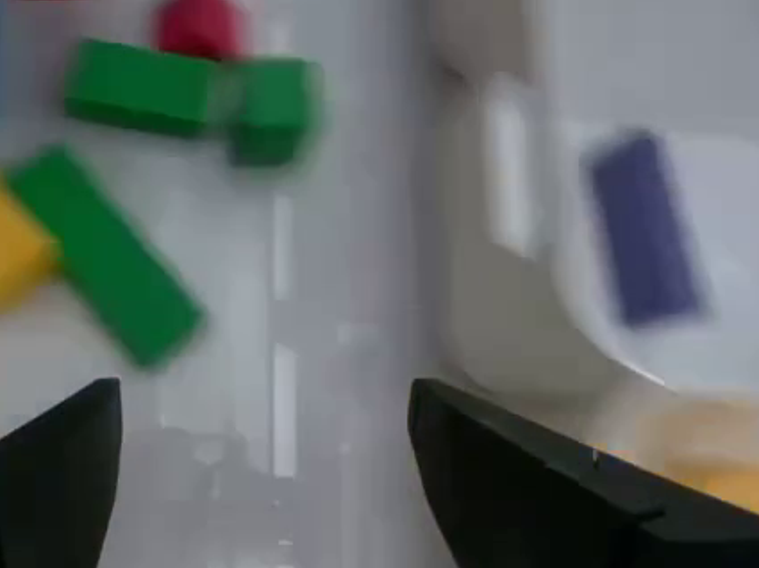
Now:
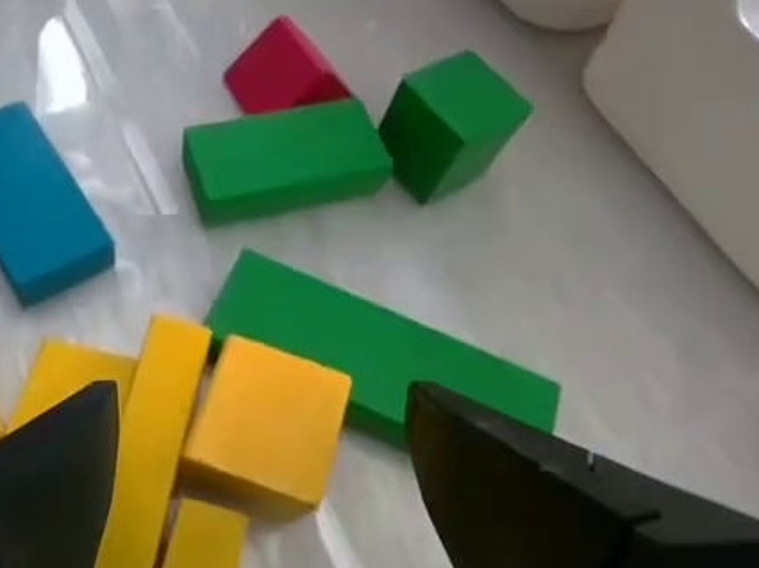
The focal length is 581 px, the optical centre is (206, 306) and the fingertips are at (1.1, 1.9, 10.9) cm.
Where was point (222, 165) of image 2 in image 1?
[86, 74]
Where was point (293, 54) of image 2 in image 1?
[193, 12]
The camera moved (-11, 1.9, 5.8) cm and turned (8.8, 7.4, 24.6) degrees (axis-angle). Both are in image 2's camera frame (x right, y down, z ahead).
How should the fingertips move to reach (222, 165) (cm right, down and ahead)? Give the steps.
Match in image 1: (86, 74)
Lens distortion: small
With the camera's turn undone = (86, 74) rotated by (-8.8, -7.4, -24.6) degrees = (-55, 248)
Shift in x = -55 - 222 = -277 px
Pixels from centre = -55 - 206 = -261 px
Depth = (focal length · move right - pixels from centre · move ahead) / shift = (581 · (-11) - (-261) · 5.8) / (-277) = (-6391 - (-1513.8)) / (-277) = -4877.2 / (-277) = 17.6 cm
Right of the camera = (x - centre x) · depth / focal length = (222 - 206) · 17.6 / 581 = 0.5 cm
Down from the camera = (y - centre y) · depth / focal length = (165 - 306) · 17.6 / 581 = -4.3 cm
From the fingertips = (right, down, depth) - fingertips = (0.5, -4.3, 17.6) - (1.1, 1.9, 10.9) = (-0.6, -6.2, 6.7) cm
Between the fingers? no
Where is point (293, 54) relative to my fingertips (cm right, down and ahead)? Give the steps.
Match in image 1: (193, 12)
Lens distortion: small
With the camera's turn undone = (193, 12) rotated by (-8.8, -7.4, -24.6) degrees = (23, 155)
Shift in x = 23 - 293 = -270 px
Pixels from centre = 23 - 206 = -183 px
Depth = (focal length · move right - pixels from centre · move ahead) / shift = (581 · (-11) - (-183) · 5.8) / (-270) = (-6391 - (-1061.4)) / (-270) = -5329.6 / (-270) = 19.7 cm
Right of the camera = (x - centre x) · depth / focal length = (293 - 206) · 19.7 / 581 = 2.9 cm
Down from the camera = (y - centre y) · depth / focal length = (54 - 306) · 19.7 / 581 = -8.5 cm
From the fingertips = (right, down, depth) - fingertips = (2.9, -8.5, 19.7) - (1.1, 1.9, 10.9) = (1.8, -10.4, 8.8) cm
Between the fingers? no
